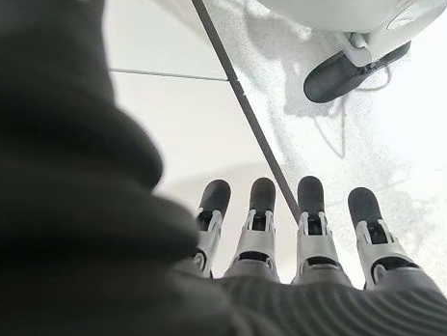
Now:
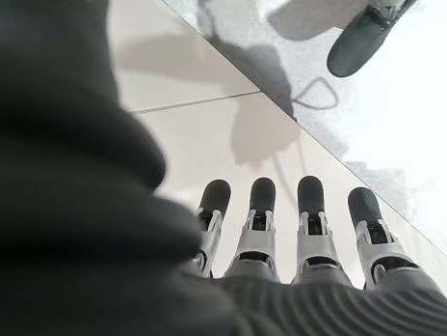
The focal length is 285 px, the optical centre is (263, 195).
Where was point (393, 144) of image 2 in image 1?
[332, 180]
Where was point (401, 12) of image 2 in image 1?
[380, 65]
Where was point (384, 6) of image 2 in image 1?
[356, 55]
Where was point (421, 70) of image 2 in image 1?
[380, 126]
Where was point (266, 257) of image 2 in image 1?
on the gripper
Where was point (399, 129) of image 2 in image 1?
[342, 169]
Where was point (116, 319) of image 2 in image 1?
on the gripper
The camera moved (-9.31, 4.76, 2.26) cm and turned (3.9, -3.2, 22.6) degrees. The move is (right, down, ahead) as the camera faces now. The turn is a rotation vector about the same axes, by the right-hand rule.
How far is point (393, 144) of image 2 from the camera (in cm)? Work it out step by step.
In image 1: (332, 180)
Lens distortion: small
Corrected for the turn = (332, 180) rotated by (-3.9, 3.2, -22.6) degrees = (341, 170)
Parallax in x = 341 - 393 = -52 px
Pixels from centre = 341 - 263 = 78 px
Depth = (focal length × move right - pixels from centre × move ahead) / parallax = (285 × (-9.31) - 78 × 2.26) / (-52) = (-2653.35 - 176.28) / (-52) = -2829.63 / (-52) = 54.4 cm
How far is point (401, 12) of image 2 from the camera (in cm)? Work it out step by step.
In image 1: (380, 65)
Lens distortion: small
Corrected for the turn = (380, 65) rotated by (-3.9, 3.2, -22.6) degrees = (339, 48)
Parallax in x = 339 - 401 = -62 px
Pixels from centre = 339 - 263 = 76 px
Depth = (focal length × move right - pixels from centre × move ahead) / parallax = (285 × (-9.31) - 76 × 2.26) / (-62) = (-2653.35 - 171.76) / (-62) = -2825.11 / (-62) = 45.6 cm
